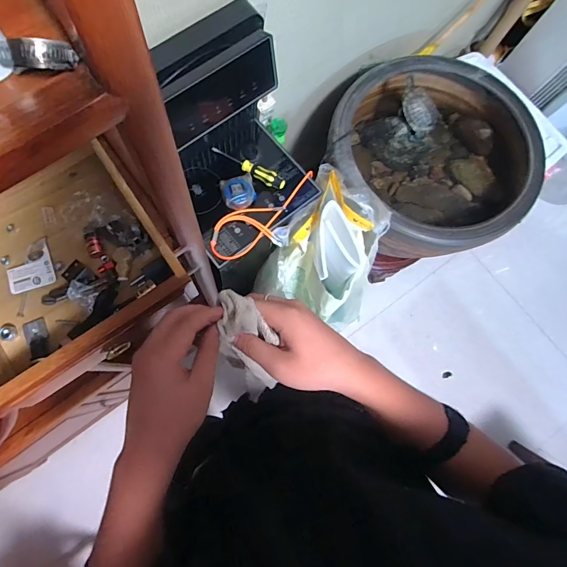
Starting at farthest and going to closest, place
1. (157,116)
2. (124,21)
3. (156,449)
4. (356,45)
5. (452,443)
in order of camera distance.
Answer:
(356,45)
(452,443)
(156,449)
(157,116)
(124,21)

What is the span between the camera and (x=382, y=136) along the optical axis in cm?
118.0

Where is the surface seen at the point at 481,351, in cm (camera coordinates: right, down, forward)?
(87.7, 30.3, 170.1)

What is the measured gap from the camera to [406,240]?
3.344 ft

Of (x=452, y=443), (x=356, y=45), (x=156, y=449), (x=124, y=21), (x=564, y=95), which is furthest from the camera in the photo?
(x=564, y=95)

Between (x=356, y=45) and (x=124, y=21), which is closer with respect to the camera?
(x=124, y=21)

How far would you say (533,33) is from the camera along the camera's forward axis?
1.446 m

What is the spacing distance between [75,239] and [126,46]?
30.8cm

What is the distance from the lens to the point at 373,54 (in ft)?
3.925

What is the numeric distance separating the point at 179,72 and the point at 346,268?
0.552 m

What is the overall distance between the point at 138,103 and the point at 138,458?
272mm

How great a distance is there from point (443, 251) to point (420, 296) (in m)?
0.563

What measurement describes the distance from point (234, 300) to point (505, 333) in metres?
1.730

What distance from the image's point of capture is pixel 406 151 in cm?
116.7

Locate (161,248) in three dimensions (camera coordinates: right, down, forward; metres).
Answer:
(-0.138, -0.040, 0.387)

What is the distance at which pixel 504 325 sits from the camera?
5.531 feet

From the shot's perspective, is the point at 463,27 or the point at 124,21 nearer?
the point at 124,21

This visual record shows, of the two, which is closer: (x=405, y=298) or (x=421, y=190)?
(x=421, y=190)

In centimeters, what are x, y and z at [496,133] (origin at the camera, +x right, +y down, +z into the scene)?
(69.8, -50.2, 125.3)

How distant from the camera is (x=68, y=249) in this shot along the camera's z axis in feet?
1.398

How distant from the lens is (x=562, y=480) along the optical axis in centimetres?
34.7

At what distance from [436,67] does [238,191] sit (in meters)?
0.800

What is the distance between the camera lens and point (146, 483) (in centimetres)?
28.9
